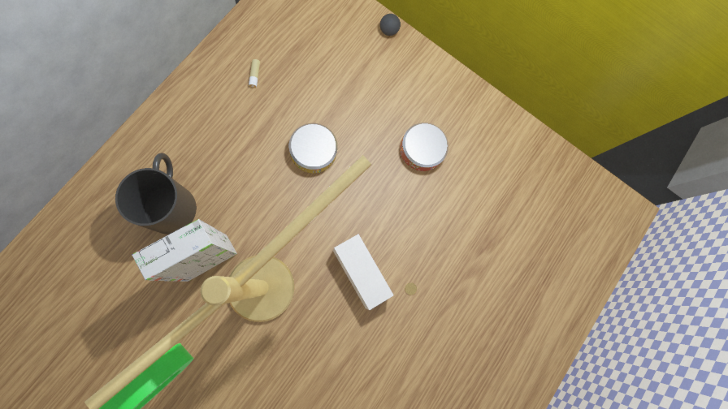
Please tell me the depth of the can at pixel (x=423, y=146) as seen from the camera. Maybe 785 millimetres.
What is the depth value of the battery at pixel (x=254, y=73)? 795 millimetres.
I'm trying to figure out if the spot at pixel (x=190, y=269) or the spot at pixel (x=633, y=72) is closer to the camera. Which? The spot at pixel (x=190, y=269).
Estimate the distance between the camera and the box at pixel (x=184, y=253). I'd say 555 millimetres.
Quick one: the spot at pixel (x=612, y=405) nearer the lens than the spot at pixel (x=243, y=278)? No.
between the spot at pixel (x=257, y=62) and the spot at pixel (x=660, y=46) which is further from camera That's the spot at pixel (x=660, y=46).
what depth is the spot at pixel (x=296, y=335) at It's roughly 735 millimetres from the lens.
